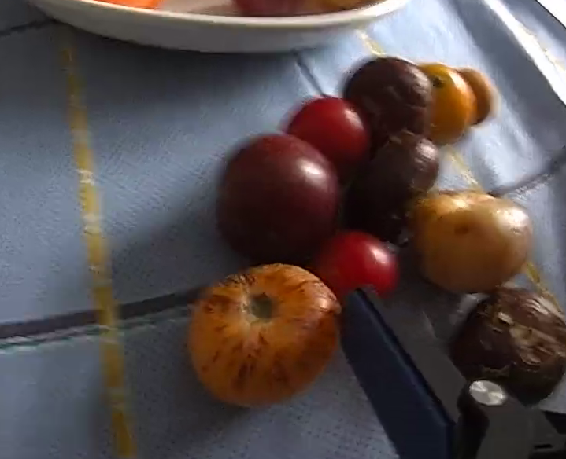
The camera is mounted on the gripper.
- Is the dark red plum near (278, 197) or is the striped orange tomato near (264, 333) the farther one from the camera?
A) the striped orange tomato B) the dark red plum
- B)
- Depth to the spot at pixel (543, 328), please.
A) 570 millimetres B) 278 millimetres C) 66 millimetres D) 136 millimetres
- D)
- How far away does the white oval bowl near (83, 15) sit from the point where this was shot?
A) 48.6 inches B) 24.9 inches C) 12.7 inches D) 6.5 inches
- D)
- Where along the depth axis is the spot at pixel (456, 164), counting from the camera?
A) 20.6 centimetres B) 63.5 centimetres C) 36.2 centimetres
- A)
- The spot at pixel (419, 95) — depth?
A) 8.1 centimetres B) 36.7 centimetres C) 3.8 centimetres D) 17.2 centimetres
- D)
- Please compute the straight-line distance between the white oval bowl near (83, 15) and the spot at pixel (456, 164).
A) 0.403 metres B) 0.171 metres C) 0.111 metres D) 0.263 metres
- B)
